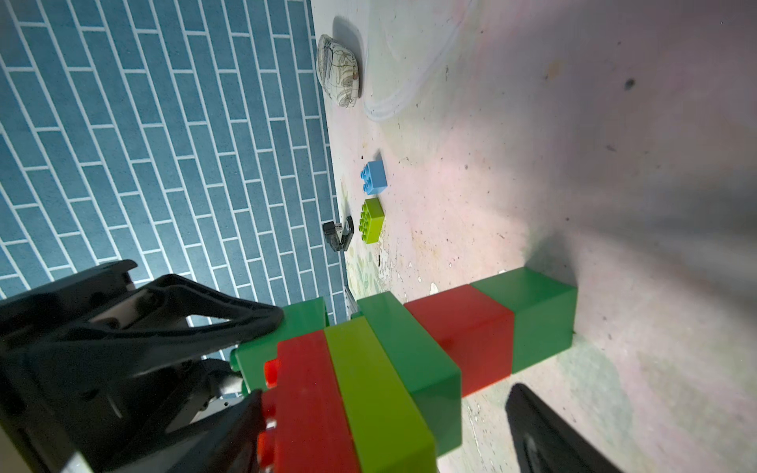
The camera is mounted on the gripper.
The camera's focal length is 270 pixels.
Is the light-blue lego brick near (371, 173) beyond where the jaws end up after a 70 centimetres advance along their pointing direction?
A: Yes
B: No
B: No
Follow the gripper's pointing line: does it get within 3.6 centimetres of the light-blue lego brick near (371, 173)?
A: No
B: Yes
B: Yes
How far is the oblong lime green brick near (392, 437) laterally from where the fingertips are in centimetres?
0.2 centimetres to the right
